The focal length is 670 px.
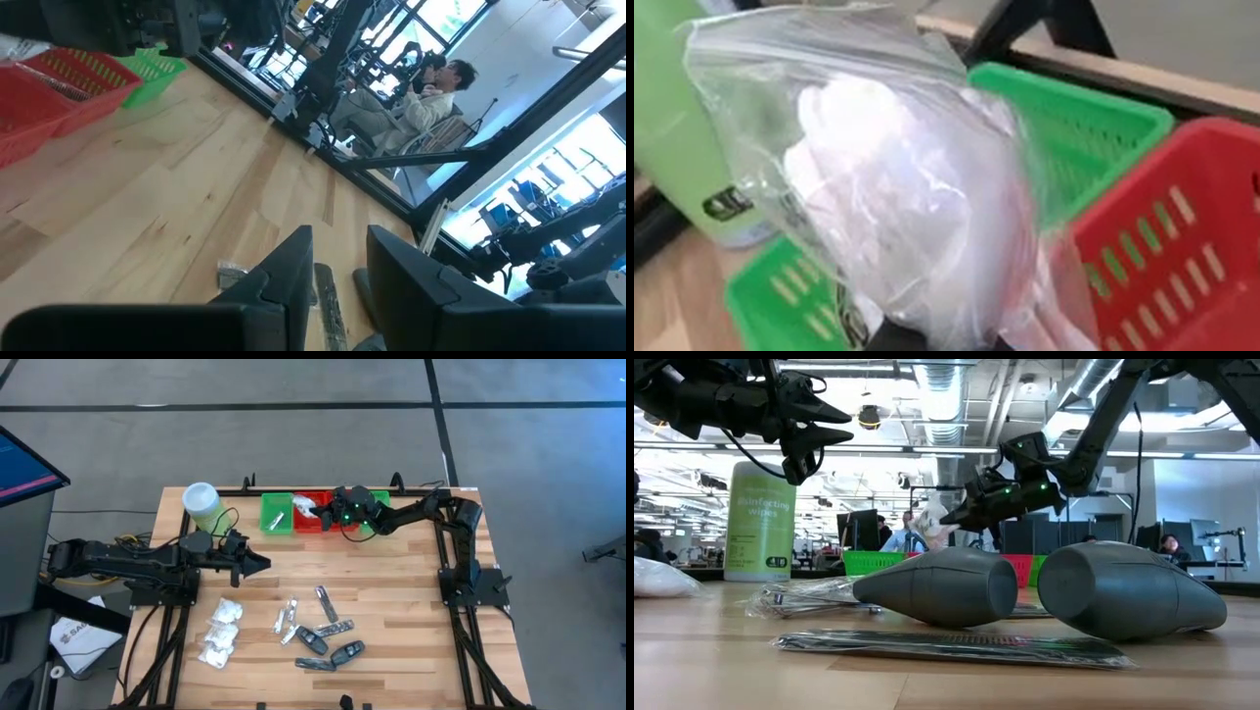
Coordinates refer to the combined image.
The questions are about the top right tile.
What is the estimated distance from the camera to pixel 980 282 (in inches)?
3.73

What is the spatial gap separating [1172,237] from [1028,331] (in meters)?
0.12

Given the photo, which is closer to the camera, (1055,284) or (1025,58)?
(1055,284)

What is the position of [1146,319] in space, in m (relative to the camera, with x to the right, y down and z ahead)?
(0.061, 0.045, 0.212)

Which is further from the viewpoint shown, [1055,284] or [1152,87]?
[1152,87]

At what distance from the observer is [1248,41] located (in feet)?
5.63

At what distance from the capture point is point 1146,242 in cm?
20.6

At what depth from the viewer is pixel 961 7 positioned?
2.75 meters

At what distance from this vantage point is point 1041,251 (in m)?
0.11

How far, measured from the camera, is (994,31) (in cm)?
37.9

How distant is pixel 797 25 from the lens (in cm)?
11.7

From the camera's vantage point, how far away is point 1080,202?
0.20 meters

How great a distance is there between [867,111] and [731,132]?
0.083ft

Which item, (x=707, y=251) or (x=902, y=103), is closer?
(x=902, y=103)

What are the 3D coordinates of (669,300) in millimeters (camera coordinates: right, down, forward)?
(-180, 81, 412)

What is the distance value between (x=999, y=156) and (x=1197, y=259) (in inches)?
5.22

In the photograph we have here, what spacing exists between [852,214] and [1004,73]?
0.643ft
